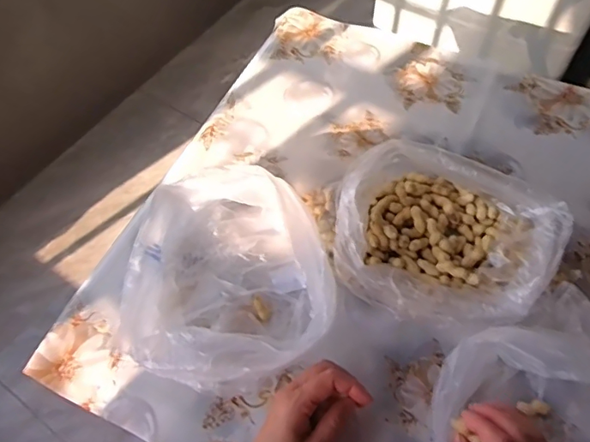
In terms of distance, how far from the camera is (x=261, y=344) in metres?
0.449

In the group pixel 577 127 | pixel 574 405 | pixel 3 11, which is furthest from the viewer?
pixel 3 11

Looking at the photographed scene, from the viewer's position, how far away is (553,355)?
0.425 meters

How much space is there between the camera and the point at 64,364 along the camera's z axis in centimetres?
51.1

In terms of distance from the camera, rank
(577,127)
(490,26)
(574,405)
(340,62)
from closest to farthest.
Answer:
(574,405) → (577,127) → (340,62) → (490,26)

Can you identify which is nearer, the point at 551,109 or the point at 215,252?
the point at 215,252

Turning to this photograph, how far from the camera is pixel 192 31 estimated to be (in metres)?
1.510

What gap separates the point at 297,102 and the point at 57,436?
842mm

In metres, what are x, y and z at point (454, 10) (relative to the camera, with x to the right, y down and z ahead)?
(0.398, -0.527, 1.219)

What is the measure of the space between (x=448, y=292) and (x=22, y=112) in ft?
3.794

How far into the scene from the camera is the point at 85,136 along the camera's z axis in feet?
4.571

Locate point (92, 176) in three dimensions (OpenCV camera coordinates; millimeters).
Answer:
(-555, -123, 1334)

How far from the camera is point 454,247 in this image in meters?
0.558

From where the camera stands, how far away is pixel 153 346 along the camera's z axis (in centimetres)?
44.9

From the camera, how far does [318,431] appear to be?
418 millimetres

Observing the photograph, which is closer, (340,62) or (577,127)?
(577,127)

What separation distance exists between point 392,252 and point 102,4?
1093mm

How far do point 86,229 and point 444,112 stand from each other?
0.939 meters

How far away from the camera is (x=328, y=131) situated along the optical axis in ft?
2.180

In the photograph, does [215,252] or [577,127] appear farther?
[577,127]

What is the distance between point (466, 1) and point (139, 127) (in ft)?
3.041

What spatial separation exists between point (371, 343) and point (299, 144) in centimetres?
28.2

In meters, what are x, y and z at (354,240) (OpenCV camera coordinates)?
(0.060, 0.019, 0.495)
